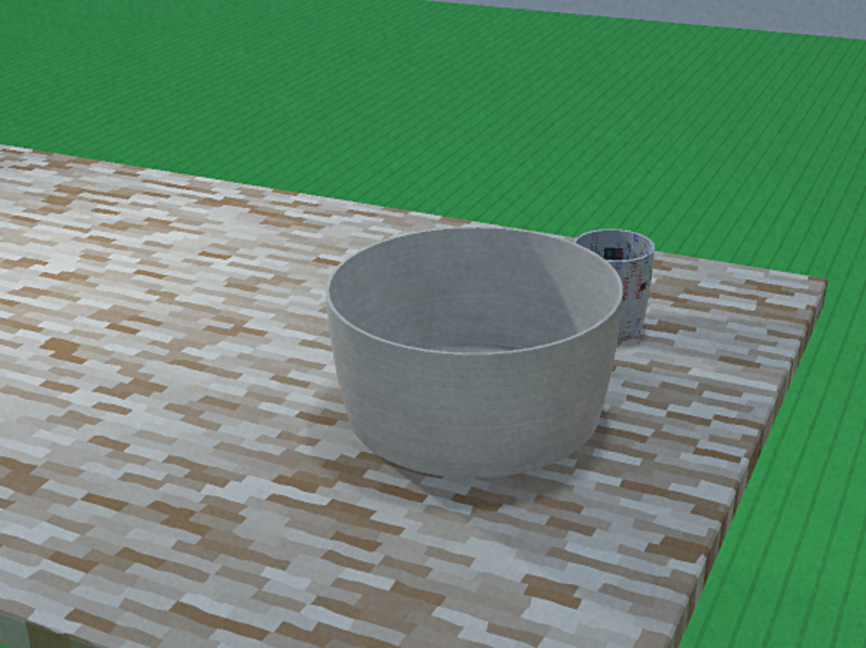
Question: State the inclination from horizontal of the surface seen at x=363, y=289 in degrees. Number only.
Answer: 86

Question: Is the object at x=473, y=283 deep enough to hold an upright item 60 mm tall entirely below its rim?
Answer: yes

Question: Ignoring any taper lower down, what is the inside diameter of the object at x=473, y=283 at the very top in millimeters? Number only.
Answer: 208

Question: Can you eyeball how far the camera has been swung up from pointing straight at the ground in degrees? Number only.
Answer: 63

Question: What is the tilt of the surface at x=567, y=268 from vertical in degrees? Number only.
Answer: 2

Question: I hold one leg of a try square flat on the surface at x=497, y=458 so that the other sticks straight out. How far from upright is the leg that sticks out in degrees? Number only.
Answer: 80

